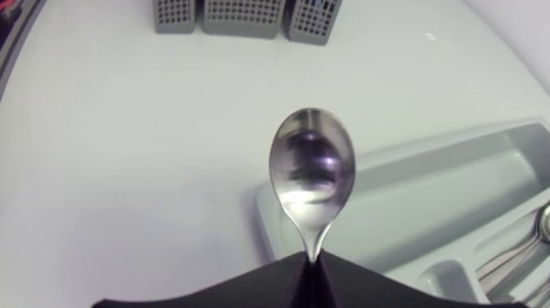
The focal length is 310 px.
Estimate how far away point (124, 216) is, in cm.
20.1
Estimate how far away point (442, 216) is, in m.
0.268
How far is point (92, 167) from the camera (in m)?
0.211
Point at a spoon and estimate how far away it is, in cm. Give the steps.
Pixel: (312, 170)
Edges: (312, 108), (312, 262)
Span in pixels = 262 - 108 = 154 px
Actual span ~ 4.8 cm
Distance from the camera = focal length * actual span / span in pixels = 310 * 4.8 / 154 = 9.7 cm
